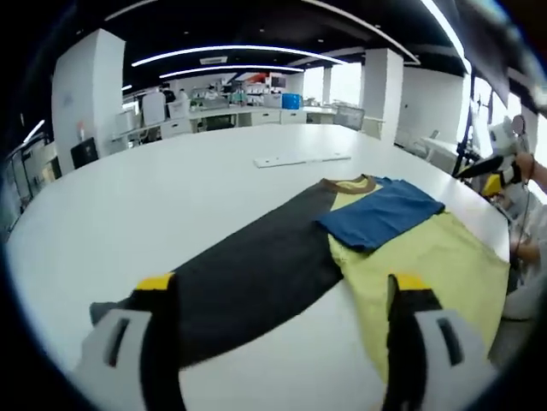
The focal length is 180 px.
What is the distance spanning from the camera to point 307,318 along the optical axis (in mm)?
142

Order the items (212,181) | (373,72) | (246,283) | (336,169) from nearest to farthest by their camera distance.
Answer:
(246,283) < (212,181) < (336,169) < (373,72)

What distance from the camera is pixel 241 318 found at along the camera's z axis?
13.9cm

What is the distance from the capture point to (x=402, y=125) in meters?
3.938

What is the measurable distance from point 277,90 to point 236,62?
2.383 metres

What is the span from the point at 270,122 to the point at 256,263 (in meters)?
2.390

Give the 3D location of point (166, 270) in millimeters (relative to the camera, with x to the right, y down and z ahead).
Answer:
(-138, 82, 174)

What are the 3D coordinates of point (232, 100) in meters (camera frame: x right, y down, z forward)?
(-1.627, -3.357, 5.167)

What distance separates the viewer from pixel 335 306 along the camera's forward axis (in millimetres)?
151

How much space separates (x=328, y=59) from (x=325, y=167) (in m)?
6.307

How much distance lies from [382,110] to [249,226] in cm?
455.2

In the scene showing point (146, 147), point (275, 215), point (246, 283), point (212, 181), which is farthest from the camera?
point (146, 147)

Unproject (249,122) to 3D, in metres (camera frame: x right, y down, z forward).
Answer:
(-0.440, -1.089, 2.300)

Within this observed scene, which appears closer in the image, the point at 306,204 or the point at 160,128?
the point at 306,204

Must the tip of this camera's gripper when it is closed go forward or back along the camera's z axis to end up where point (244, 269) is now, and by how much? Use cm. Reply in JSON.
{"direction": "forward", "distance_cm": 6.4}

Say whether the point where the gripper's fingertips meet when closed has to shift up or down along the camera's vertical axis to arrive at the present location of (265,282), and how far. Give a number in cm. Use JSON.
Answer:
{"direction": "down", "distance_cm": 3.4}

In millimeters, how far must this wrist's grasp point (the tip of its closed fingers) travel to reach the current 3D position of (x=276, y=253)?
86

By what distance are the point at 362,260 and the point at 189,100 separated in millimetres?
2630

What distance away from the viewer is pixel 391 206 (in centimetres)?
29.0

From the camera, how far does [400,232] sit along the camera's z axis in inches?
9.24

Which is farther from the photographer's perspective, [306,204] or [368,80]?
[368,80]

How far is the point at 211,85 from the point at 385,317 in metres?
7.006

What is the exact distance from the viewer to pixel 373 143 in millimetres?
762

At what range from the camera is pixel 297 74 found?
238.48 inches

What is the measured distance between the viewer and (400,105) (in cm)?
375.1

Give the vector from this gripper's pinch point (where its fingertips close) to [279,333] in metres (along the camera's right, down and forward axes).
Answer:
(0.002, 0.066, 0.005)
